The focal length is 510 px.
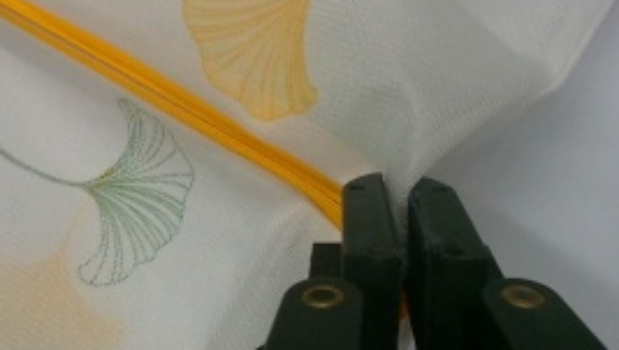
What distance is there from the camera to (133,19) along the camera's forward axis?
17.0 centimetres

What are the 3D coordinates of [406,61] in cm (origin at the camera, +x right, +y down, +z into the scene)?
(2.5, -2.9, 12.6)

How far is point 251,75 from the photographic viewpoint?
0.15 meters

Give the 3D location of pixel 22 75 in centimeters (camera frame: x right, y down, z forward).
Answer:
(-9.8, -3.4, 18.2)

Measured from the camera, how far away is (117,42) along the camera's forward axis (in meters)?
0.17

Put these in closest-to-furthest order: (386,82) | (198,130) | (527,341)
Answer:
(527,341) → (386,82) → (198,130)

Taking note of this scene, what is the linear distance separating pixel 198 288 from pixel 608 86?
0.456ft

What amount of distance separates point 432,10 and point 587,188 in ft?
0.23

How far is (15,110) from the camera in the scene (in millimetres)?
179

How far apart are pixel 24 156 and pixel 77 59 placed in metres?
0.04

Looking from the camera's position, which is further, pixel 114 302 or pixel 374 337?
pixel 114 302

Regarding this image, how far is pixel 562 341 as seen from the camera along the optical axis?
0.06m

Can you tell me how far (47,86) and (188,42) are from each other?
0.06m

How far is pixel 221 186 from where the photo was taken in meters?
0.15

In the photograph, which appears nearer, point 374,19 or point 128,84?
point 374,19

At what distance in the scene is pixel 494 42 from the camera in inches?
5.40

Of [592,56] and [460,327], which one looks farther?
[592,56]

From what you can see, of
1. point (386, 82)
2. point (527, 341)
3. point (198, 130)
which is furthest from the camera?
point (198, 130)

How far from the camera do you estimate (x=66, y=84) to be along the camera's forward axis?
6.96 inches

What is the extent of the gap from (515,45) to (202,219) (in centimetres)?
10.1

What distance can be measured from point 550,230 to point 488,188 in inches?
0.86

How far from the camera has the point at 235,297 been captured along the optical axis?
131 mm

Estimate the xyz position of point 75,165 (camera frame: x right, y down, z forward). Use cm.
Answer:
(-7.5, -0.3, 16.8)
